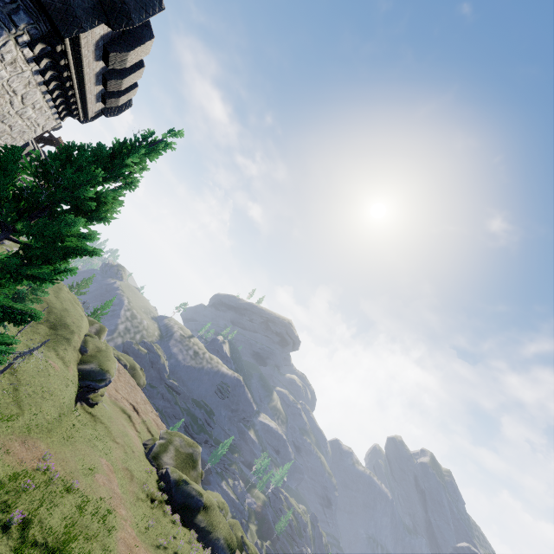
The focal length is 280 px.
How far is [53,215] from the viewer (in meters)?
6.48

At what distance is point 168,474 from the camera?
3238cm

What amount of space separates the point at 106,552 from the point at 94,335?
31.7m

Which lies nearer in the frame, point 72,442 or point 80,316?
point 72,442

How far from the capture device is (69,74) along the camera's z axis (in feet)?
33.6

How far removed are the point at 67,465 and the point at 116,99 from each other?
2627 centimetres

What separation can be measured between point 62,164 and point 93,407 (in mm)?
41098

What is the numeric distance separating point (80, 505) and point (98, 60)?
26.1 meters

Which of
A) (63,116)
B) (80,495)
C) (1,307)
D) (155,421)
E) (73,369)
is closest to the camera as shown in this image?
(1,307)

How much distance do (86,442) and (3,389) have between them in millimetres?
9959

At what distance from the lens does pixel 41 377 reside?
25.9 metres

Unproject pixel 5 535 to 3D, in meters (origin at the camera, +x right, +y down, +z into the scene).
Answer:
(-13.13, 12.50, 13.40)

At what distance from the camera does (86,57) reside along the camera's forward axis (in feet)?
31.6

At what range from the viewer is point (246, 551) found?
4653 centimetres

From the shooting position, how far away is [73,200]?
21.3ft

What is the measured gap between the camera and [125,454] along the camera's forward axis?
32.1 meters

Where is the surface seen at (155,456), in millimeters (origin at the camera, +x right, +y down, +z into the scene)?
(-15916, 23506, 36250)

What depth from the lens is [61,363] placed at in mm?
32188

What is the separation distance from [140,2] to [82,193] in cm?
646

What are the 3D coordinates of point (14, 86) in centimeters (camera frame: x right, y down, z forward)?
(-893, -649, 941)

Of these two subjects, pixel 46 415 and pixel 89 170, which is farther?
pixel 46 415

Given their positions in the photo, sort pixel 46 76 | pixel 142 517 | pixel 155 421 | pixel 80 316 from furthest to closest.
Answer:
pixel 155 421 → pixel 80 316 → pixel 142 517 → pixel 46 76
